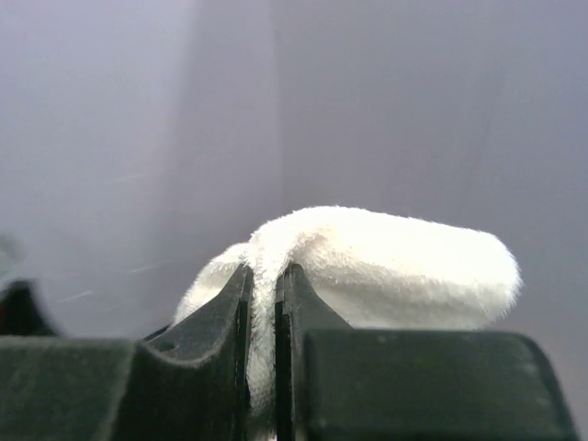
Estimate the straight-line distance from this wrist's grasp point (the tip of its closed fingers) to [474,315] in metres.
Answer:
0.080

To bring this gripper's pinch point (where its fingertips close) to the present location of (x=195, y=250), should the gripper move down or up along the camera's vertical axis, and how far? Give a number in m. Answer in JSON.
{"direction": "down", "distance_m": 0.043}

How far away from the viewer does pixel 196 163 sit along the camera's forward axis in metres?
0.737

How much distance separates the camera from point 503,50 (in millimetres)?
470

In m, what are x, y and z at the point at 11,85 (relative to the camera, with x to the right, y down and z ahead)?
(-0.365, -0.174, 0.507)

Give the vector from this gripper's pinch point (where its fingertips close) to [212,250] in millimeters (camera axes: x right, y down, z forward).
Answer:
(-166, 46, 707)

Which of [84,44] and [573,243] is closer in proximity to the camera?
[573,243]

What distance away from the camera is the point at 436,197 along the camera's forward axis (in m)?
0.611

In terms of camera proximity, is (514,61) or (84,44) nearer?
(514,61)

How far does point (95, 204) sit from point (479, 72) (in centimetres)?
59.7

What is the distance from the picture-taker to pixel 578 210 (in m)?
0.465

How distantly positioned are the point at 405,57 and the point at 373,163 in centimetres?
18.1

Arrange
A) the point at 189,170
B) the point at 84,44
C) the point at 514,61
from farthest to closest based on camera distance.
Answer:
1. the point at 189,170
2. the point at 84,44
3. the point at 514,61

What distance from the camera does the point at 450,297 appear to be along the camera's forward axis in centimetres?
14.9

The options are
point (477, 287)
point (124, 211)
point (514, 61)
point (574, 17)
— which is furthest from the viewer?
point (124, 211)

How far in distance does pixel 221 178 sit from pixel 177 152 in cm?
11.5

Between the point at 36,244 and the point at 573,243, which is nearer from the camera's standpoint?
the point at 573,243

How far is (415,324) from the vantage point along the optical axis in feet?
0.499

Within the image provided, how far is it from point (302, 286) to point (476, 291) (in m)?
0.075

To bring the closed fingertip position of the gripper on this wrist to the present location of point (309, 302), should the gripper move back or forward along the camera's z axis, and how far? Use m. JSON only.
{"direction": "back", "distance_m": 0.049}

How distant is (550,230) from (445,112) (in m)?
0.204

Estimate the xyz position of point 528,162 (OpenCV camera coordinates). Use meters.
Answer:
(0.289, -0.072, 0.490)

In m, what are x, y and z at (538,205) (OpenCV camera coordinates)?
(0.307, -0.019, 0.498)

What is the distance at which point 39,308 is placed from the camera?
34.5 cm

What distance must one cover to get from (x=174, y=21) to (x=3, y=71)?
24.3 centimetres

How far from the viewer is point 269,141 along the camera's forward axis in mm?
831

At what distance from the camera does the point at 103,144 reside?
24.12 inches
